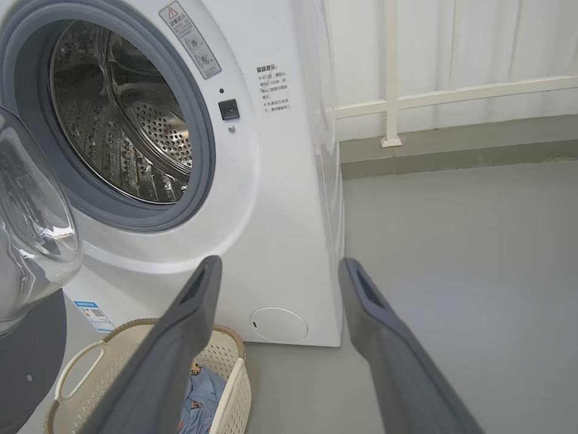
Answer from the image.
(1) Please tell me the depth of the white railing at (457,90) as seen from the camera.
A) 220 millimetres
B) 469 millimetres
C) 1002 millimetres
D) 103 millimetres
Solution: C
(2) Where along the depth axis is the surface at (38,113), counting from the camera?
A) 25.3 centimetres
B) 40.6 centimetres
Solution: B
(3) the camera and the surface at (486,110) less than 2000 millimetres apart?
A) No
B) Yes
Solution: B
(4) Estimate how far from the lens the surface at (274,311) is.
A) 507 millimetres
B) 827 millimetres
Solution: A
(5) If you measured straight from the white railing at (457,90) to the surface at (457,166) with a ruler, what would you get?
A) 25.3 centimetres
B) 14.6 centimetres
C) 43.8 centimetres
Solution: A
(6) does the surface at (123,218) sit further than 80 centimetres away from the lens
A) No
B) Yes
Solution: A
